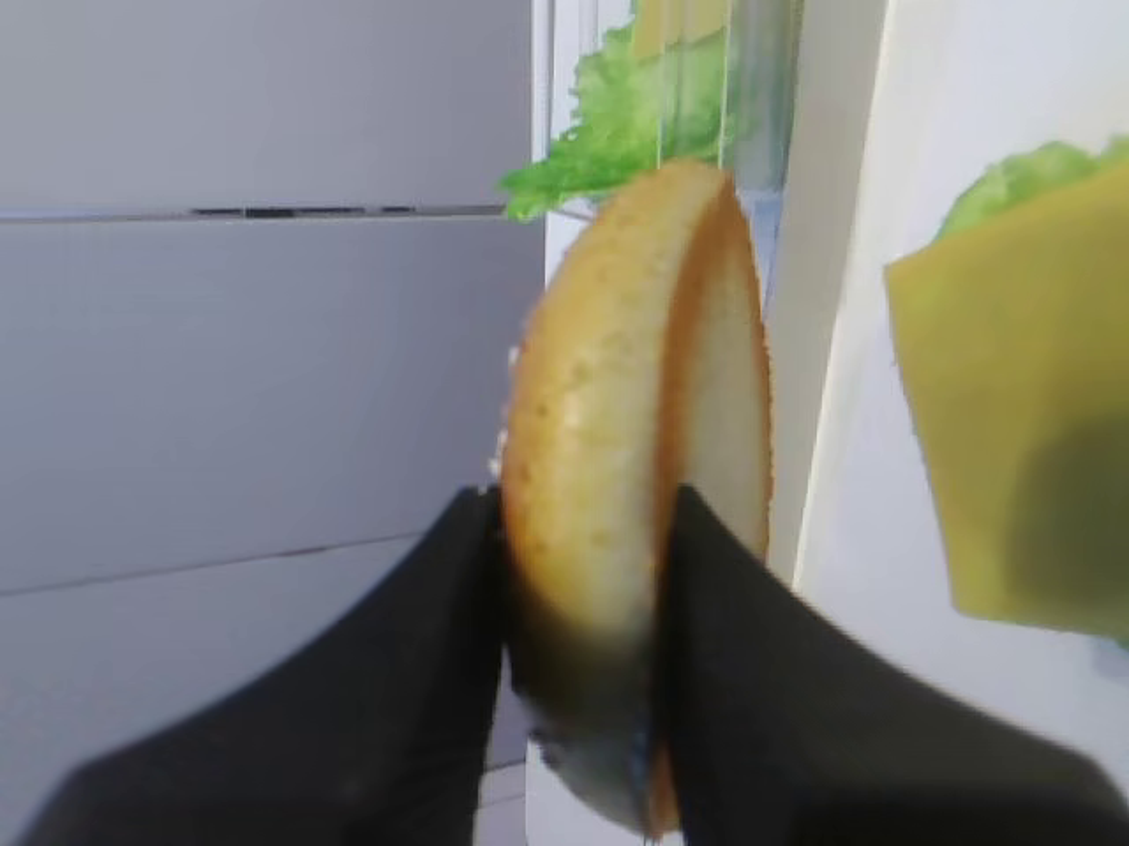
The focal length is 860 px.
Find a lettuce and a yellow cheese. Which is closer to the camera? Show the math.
Lettuce: at (632, 124), depth ≈ 35.5 cm
Yellow cheese: at (1009, 312), depth ≈ 19.4 cm
Depths: 19.4 < 35.5
Answer: yellow cheese
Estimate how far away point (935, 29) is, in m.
0.26
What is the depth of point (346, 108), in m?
0.81
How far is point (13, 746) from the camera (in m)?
0.95
